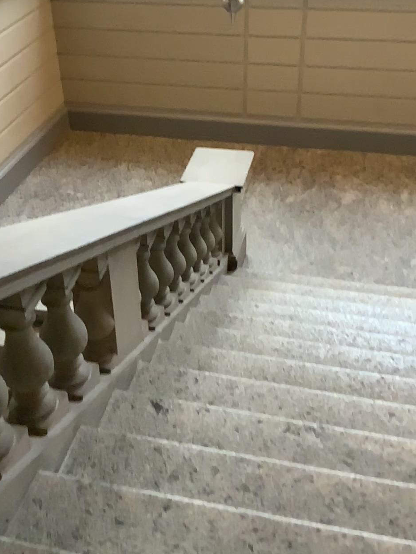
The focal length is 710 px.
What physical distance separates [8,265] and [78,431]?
3.21ft

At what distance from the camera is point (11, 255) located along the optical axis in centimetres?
195

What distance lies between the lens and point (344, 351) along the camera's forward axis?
12.6 feet

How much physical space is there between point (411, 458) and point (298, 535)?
717mm

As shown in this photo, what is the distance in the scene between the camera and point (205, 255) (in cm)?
490

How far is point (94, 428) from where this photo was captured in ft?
8.86

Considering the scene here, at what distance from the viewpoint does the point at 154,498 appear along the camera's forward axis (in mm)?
2281

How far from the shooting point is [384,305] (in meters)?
4.88

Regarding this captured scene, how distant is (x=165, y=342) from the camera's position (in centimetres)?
372

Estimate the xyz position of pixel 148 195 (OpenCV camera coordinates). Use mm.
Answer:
(-294, -400, 3444)

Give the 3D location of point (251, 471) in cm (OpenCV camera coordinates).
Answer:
(15, 67, 253)

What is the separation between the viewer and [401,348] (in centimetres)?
397

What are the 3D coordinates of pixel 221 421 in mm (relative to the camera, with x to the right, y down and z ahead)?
(53, 577, 2893)

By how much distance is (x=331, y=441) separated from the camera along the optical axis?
2.79m
